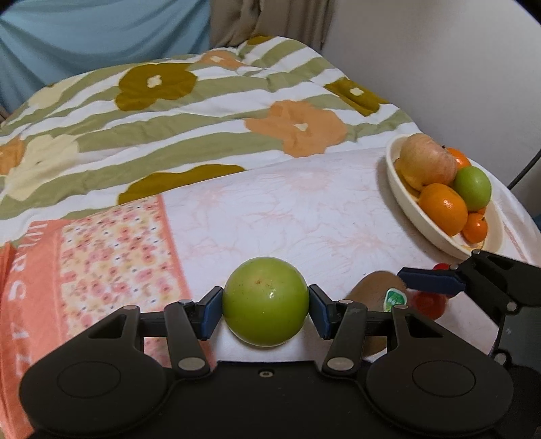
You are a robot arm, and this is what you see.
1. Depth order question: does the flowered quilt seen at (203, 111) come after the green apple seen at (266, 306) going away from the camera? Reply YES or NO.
YES
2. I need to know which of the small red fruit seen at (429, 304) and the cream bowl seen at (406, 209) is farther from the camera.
Of the small red fruit seen at (429, 304) and the cream bowl seen at (406, 209), the more remote from the camera is the cream bowl.
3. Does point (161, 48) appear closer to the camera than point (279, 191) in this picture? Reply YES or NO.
NO
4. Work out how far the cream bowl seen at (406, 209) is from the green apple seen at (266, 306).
Between the cream bowl seen at (406, 209) and the green apple seen at (266, 306), the distance is 0.177 metres.
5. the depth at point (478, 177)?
The camera is separated from point (478, 177) by 0.205 metres.
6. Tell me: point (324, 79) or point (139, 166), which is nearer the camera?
Between point (324, 79) and point (139, 166), the one closer to the camera is point (139, 166).
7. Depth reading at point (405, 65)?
The distance from the camera to point (405, 65) is 0.766 metres.
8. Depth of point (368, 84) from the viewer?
Point (368, 84) sits 0.995 metres from the camera.
